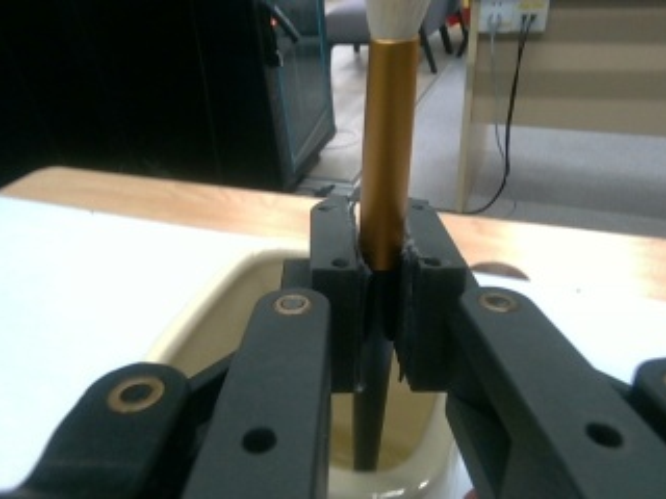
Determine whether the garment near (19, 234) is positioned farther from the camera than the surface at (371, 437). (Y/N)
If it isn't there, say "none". none
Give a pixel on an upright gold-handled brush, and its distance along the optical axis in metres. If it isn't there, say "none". (390, 146), 0.087 metres
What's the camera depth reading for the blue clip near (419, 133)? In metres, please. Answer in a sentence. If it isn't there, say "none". none
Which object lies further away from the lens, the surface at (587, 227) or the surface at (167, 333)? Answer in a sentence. It's the surface at (587, 227).
